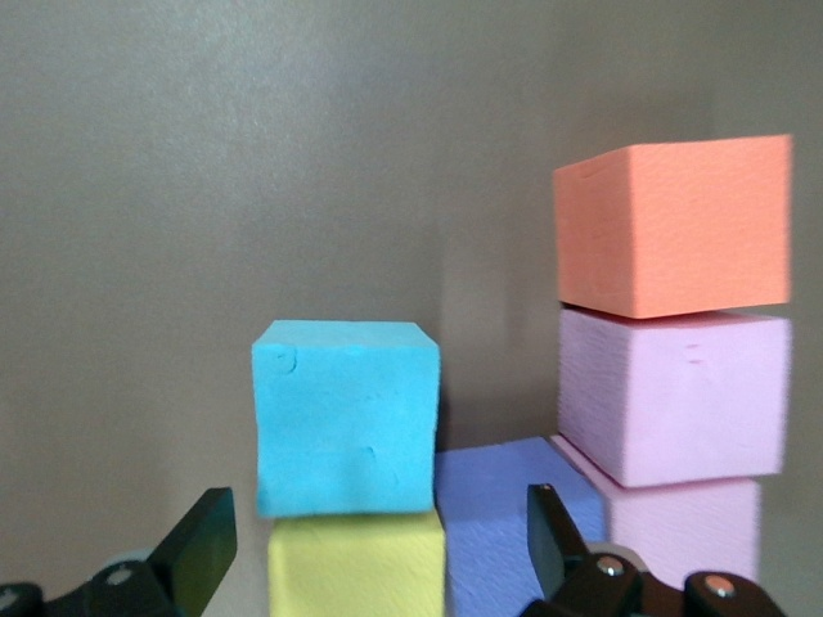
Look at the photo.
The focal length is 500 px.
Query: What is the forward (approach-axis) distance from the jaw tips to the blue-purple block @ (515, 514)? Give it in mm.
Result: ~12 mm
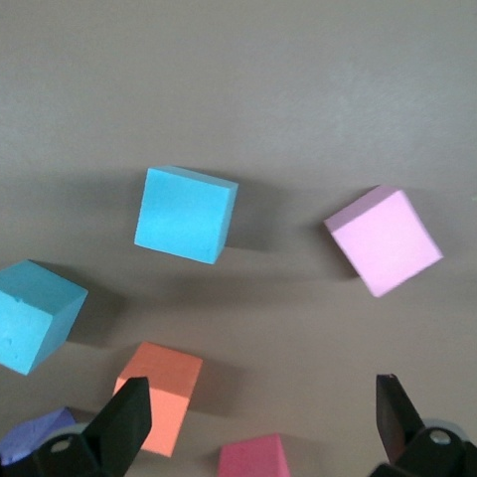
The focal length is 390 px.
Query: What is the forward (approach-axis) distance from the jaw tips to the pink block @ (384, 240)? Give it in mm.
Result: ~123 mm
